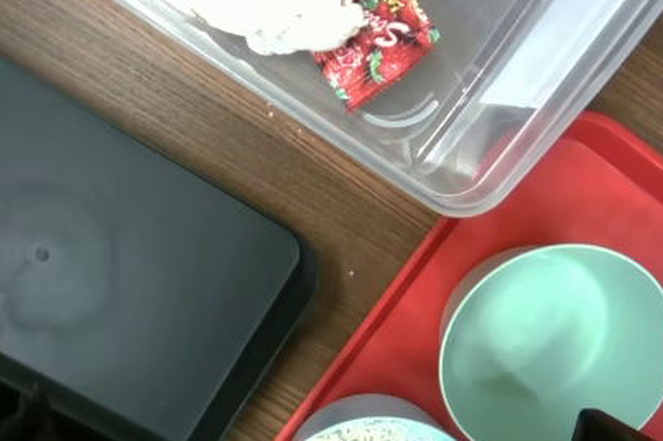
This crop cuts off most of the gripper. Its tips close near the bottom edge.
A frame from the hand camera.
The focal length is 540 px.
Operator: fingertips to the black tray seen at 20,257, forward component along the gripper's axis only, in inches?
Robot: Around 7.6 inches forward.
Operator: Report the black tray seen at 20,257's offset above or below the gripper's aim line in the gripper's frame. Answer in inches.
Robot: The gripper's vertical error to the black tray seen at 20,257, expressed in its own frame, is 2.5 inches down.
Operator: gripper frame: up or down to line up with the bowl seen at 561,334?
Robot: In the gripper frame, pointing straight at the bowl seen at 561,334 requires the gripper to move down.
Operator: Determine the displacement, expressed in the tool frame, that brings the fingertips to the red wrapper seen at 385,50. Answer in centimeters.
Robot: Shift 3.4 centimeters to the right, 4.5 centimeters up and 19.8 centimeters forward.
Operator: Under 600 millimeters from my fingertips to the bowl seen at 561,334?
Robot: yes
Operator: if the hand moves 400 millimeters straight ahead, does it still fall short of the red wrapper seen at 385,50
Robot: no
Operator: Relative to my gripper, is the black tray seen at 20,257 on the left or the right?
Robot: From what I can see, left.
